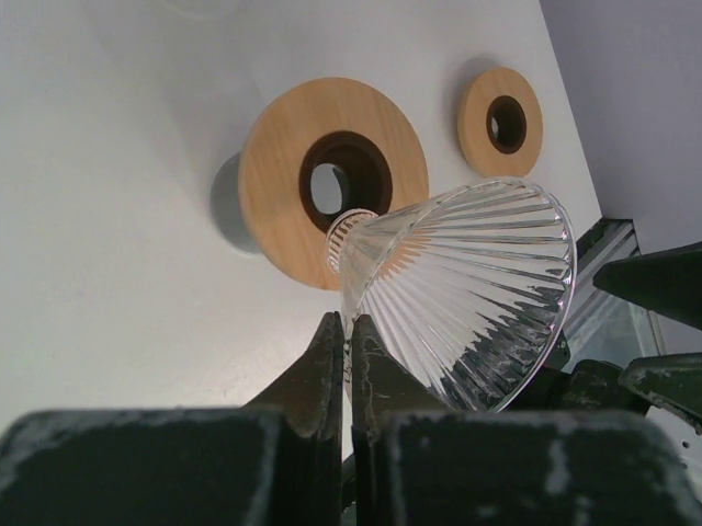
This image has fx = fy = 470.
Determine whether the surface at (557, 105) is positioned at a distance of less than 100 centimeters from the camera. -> yes
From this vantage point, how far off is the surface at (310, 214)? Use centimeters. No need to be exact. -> 26
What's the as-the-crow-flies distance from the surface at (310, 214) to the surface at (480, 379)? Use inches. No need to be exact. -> 5
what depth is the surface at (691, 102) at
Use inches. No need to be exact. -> 21
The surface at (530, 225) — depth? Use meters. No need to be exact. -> 0.17
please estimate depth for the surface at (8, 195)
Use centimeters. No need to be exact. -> 30
